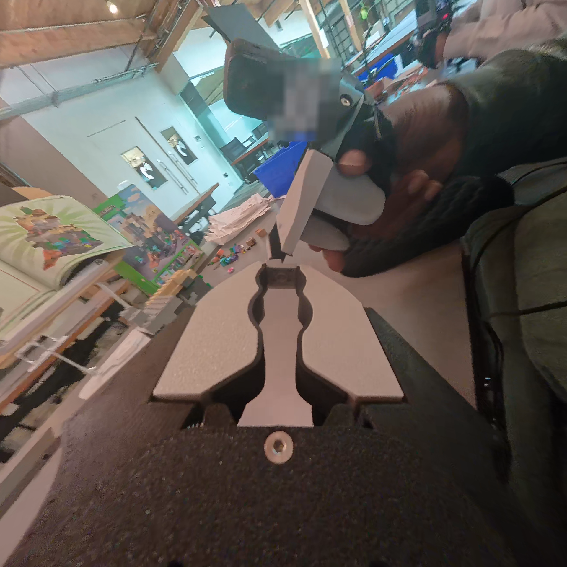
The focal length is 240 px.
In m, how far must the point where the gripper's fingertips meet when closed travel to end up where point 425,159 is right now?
0.140

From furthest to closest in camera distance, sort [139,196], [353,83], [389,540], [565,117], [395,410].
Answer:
[139,196] → [565,117] → [353,83] → [395,410] → [389,540]

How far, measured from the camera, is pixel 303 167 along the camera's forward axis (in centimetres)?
12.7

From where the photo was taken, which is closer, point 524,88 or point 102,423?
point 102,423

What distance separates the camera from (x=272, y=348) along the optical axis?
0.885 feet

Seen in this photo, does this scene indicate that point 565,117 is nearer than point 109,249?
Yes

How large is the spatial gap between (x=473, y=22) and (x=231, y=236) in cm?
92.2

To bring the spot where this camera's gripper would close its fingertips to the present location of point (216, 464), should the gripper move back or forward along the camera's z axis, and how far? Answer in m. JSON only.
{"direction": "back", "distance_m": 0.097}

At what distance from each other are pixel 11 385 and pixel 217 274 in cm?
156.4

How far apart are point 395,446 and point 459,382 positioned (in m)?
0.136

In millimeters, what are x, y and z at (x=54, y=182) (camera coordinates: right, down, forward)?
(-4141, -1829, 4302)

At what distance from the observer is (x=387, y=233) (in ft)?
0.626

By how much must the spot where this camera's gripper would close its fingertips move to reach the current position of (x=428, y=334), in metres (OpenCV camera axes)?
(0.112, 0.048, 0.038)

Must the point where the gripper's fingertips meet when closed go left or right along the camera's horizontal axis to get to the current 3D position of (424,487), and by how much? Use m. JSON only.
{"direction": "right", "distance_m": 0.027}

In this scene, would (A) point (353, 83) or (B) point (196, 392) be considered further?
(A) point (353, 83)

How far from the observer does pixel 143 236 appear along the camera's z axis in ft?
2.128

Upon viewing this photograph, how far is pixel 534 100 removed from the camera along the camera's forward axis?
16.9 cm

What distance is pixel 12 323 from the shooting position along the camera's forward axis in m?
0.387

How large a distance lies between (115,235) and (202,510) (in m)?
0.610

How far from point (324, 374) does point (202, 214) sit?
2344 mm

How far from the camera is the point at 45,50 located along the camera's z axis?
3302mm

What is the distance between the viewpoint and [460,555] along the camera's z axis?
1.46 inches

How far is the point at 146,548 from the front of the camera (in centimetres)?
3.7

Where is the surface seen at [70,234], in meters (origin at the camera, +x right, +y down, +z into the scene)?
(-0.411, -0.094, 0.459)

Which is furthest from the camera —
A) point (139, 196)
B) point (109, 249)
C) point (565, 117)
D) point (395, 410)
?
point (139, 196)

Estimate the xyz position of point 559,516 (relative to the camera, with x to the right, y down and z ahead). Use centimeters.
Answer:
(10.3, 8.7, 8.9)

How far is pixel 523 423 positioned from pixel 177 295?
14.42 inches
